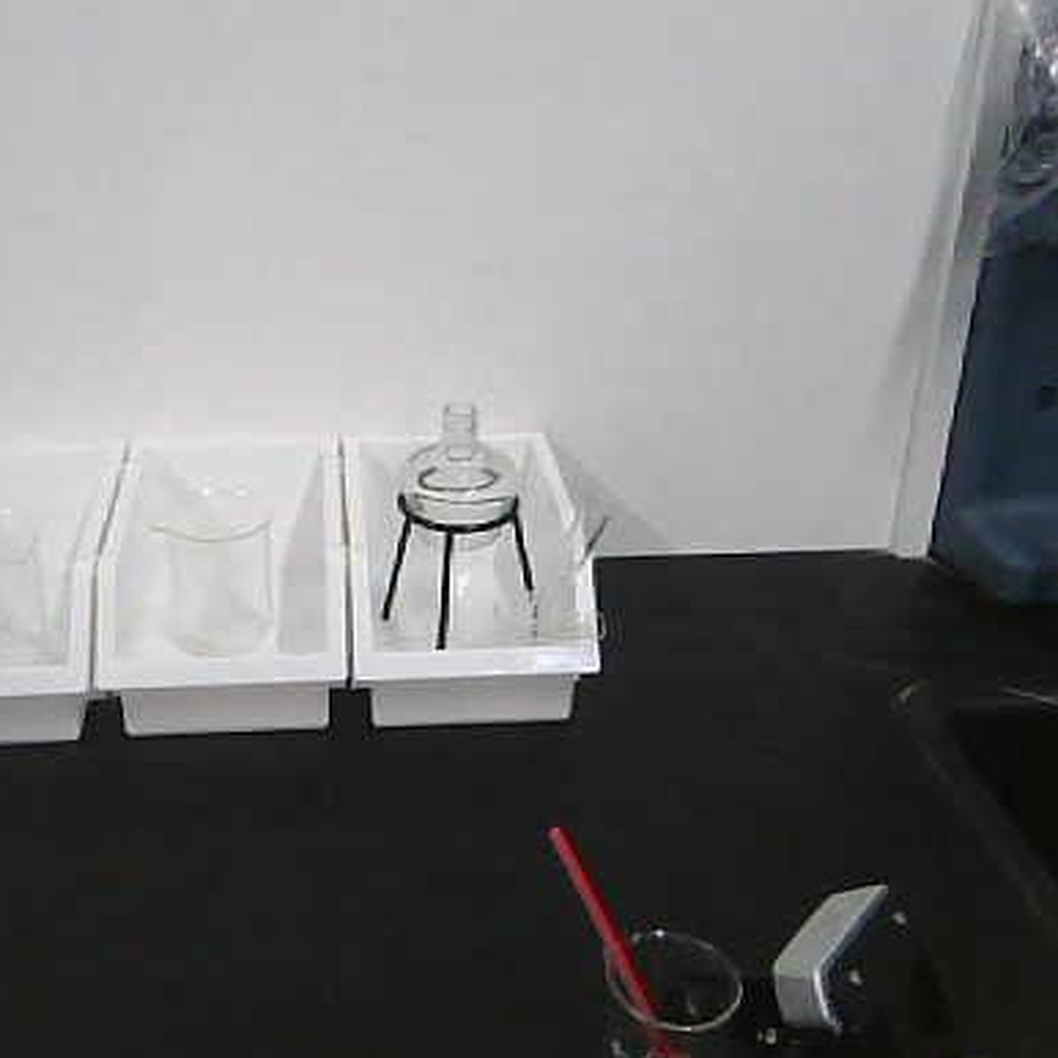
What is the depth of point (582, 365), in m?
1.010
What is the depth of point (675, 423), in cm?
102.7
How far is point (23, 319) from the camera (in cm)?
96.3
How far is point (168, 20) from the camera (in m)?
0.892
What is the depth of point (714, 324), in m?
0.998
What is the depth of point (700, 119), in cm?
94.4
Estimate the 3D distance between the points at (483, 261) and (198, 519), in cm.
28.6
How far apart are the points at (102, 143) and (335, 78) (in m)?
0.164
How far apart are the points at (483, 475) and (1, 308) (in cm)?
36.5
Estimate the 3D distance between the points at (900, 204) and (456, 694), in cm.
48.7
